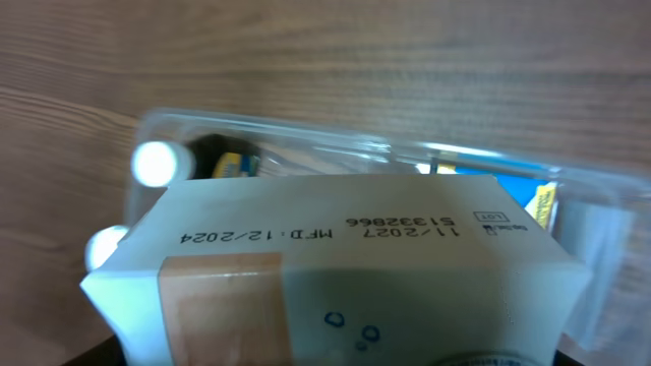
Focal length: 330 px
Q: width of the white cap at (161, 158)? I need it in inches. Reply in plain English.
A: Best guess: 1.5 inches.
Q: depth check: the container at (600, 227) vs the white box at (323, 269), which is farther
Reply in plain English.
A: That's the container.
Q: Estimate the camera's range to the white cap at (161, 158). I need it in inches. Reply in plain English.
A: Estimated at 8.2 inches.
